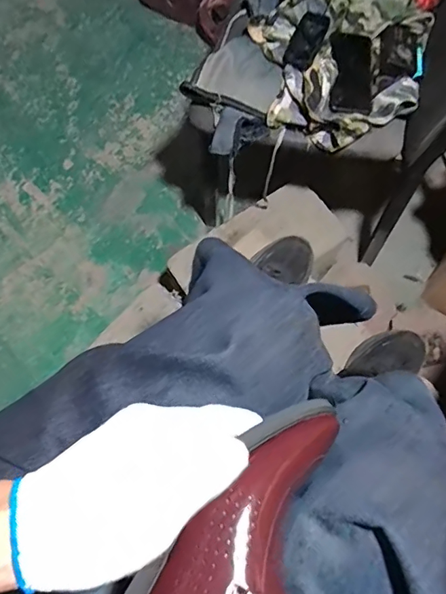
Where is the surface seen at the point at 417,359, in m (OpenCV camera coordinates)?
(0.361, 0.116, 0.842)

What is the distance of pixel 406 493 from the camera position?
0.986ft

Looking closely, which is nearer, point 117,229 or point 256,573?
point 256,573

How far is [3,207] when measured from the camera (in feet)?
4.254

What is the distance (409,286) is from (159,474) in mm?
1105

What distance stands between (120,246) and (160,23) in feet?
2.633

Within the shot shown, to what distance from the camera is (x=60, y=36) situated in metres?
1.509

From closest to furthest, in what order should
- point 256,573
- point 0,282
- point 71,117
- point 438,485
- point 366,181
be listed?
point 256,573 < point 438,485 < point 366,181 < point 0,282 < point 71,117

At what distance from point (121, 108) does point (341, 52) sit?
2.599 ft

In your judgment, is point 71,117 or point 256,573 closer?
point 256,573

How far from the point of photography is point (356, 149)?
86.7 cm

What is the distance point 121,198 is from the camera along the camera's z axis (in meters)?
1.311

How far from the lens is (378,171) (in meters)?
1.053

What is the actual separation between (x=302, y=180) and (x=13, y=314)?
81.0cm

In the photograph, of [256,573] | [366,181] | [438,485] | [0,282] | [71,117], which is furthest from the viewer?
[71,117]

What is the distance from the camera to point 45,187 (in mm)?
1311

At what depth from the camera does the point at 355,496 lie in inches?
11.90

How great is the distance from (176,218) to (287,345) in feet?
3.268

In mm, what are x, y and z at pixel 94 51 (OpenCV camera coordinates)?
(-420, -798, 1481)

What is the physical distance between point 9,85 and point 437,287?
139.3 centimetres

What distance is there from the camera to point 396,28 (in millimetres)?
861

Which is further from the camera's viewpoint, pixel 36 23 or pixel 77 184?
pixel 36 23

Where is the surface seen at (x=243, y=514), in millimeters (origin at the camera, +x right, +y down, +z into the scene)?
(12, 132, 275)
